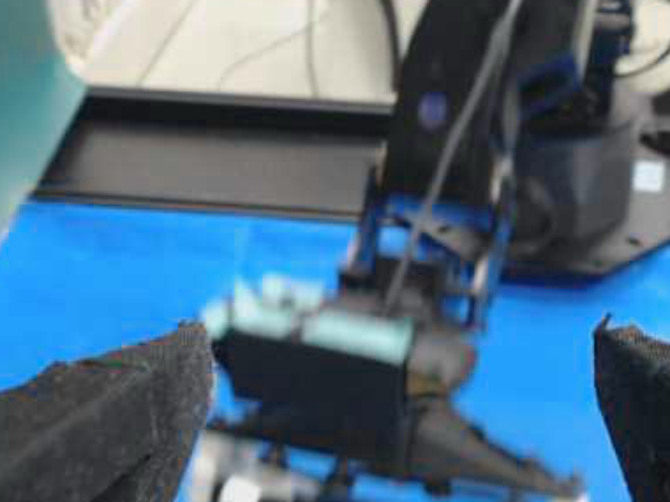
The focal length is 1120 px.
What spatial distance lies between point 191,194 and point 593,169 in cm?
30.3

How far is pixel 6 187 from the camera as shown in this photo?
820 millimetres

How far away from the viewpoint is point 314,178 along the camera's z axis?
2.869 feet

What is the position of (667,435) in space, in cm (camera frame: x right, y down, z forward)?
(3.8, 2.1, 12.7)

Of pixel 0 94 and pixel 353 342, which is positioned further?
pixel 0 94

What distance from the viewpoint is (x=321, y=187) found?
2.830 feet

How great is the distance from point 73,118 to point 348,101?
0.23m

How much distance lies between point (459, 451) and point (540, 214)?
423 millimetres

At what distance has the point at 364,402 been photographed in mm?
335

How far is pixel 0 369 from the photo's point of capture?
678 mm

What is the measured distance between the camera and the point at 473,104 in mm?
380

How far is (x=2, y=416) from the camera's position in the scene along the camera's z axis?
118mm

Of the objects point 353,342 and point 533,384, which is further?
point 533,384

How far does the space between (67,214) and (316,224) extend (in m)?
0.18

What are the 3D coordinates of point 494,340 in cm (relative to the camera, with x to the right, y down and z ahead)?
(9.9, 5.6, 69.1)

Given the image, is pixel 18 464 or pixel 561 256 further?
pixel 561 256

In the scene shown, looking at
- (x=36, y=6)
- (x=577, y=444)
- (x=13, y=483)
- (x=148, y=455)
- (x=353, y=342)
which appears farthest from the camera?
(x=36, y=6)

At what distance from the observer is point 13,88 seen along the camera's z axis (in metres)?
0.83

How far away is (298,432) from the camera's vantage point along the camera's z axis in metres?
0.35

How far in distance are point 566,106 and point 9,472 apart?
2.167ft

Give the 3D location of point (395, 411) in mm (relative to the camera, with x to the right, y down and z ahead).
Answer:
(18, 48, 335)

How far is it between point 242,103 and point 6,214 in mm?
236

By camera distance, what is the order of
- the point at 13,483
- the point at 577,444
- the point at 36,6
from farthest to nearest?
the point at 36,6 > the point at 577,444 > the point at 13,483
